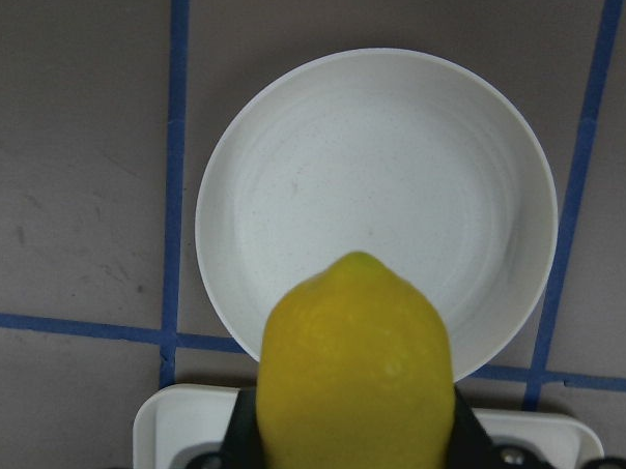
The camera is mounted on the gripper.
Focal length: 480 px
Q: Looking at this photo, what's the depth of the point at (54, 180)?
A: roughly 0.285 m
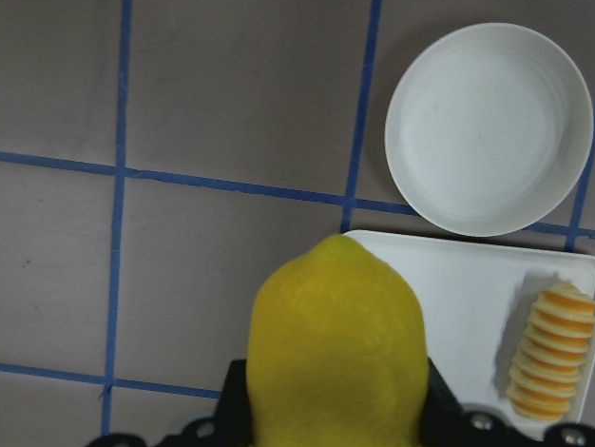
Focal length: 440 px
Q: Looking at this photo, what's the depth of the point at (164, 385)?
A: roughly 0.499 m
